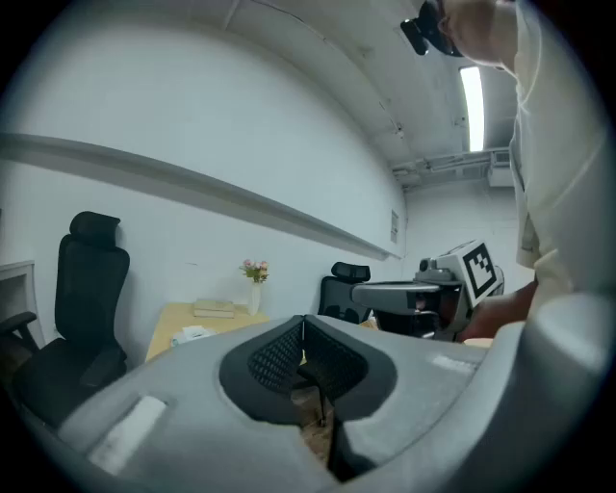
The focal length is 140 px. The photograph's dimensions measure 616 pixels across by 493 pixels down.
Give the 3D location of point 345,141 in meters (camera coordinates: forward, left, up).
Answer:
(1.506, -0.454, 1.245)

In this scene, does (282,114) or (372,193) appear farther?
(372,193)

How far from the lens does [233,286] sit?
0.916 metres

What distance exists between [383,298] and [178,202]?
108.0 cm

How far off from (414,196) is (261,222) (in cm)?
360.5

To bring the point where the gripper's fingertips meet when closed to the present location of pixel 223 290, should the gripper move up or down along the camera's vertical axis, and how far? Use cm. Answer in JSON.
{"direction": "down", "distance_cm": 25.7}

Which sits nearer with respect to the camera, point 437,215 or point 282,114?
point 282,114

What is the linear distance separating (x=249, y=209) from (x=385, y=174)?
2446mm

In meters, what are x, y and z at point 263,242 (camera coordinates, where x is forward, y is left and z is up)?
(1.063, 0.331, 0.015)

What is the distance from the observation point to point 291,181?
1024mm

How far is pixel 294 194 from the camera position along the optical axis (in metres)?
1.038

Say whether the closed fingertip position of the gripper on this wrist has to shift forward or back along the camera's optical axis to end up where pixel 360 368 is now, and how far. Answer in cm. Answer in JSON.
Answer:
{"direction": "back", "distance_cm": 5.8}

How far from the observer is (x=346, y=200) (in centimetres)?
145.9

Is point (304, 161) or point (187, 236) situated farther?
point (304, 161)

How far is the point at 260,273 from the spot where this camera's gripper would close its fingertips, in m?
0.771

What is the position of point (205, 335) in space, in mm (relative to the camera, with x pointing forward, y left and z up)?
(450, 404, -363)

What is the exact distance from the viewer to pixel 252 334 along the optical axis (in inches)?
2.84

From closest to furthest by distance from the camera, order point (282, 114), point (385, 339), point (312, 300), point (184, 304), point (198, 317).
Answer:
1. point (385, 339)
2. point (198, 317)
3. point (184, 304)
4. point (282, 114)
5. point (312, 300)

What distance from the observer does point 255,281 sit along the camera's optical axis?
856mm

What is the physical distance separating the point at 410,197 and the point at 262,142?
3558 millimetres

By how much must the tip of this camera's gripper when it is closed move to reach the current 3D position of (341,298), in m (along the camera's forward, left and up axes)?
(1.178, -0.308, -0.450)

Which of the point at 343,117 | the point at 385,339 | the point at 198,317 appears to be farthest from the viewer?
the point at 343,117

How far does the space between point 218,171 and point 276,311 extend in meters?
1.087

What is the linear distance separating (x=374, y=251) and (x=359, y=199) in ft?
3.254

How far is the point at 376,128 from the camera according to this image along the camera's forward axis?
5.841 ft

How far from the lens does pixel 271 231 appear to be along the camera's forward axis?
111.0cm

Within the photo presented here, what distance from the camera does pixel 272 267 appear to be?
111.0 cm
